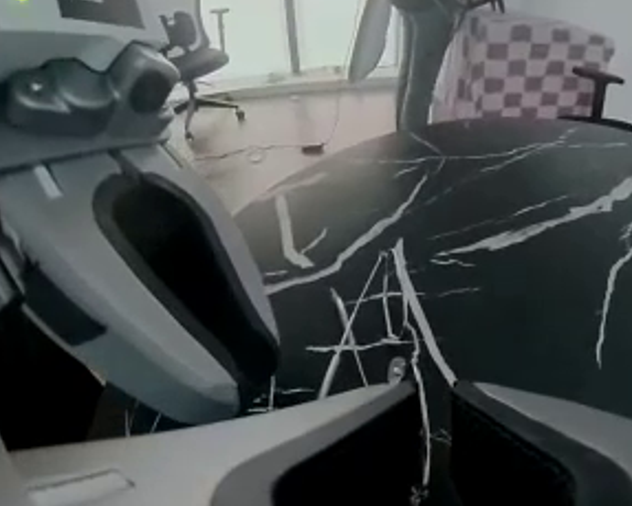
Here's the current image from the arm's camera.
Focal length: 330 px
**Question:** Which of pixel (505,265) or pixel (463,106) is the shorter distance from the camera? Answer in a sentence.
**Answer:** Of pixel (505,265) and pixel (463,106), the camera is closer to pixel (505,265).

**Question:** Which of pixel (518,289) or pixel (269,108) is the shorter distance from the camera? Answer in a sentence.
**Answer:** Of pixel (518,289) and pixel (269,108), the camera is closer to pixel (518,289).

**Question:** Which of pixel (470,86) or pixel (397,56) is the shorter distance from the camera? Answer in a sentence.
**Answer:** Of pixel (470,86) and pixel (397,56), the camera is closer to pixel (470,86).

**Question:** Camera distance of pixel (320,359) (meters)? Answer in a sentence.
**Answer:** From the lens, pixel (320,359) is about 0.191 m away.

